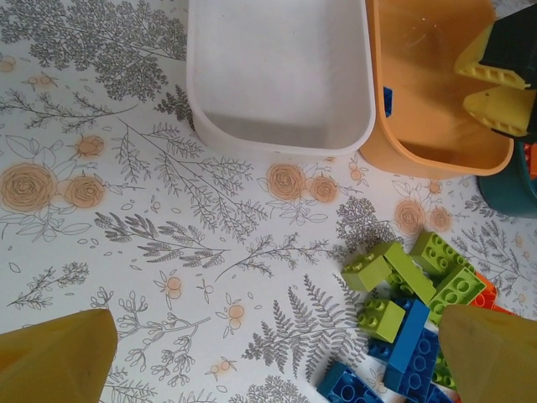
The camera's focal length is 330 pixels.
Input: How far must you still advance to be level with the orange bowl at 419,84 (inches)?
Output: 13.8 in.
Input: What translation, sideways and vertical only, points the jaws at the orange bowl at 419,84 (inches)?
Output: Right: 7.0 in, up: 1.1 in.
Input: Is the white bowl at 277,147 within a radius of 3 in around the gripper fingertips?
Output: No.
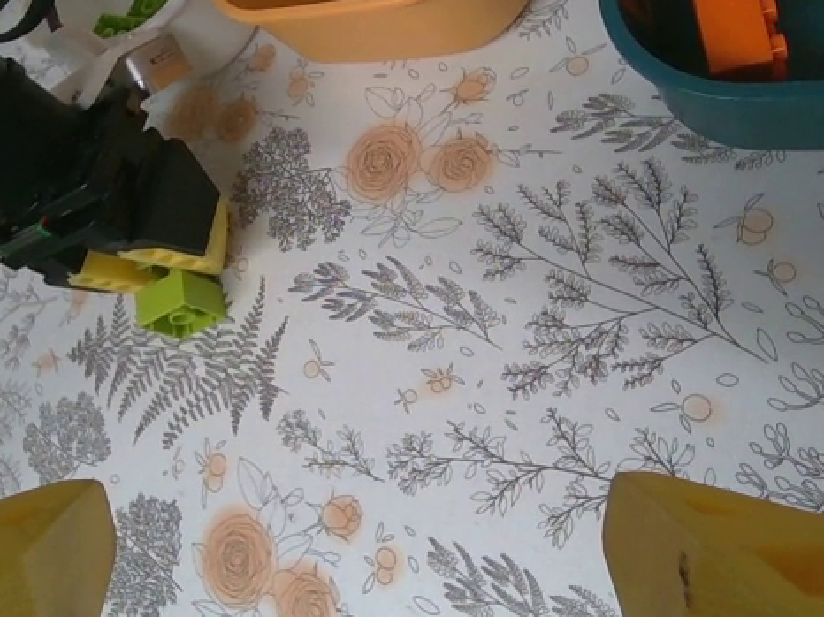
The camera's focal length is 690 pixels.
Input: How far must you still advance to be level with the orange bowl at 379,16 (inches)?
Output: 9.3 in.
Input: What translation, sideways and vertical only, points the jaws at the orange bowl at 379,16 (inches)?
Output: Right: 0.5 in, up: 1.4 in.
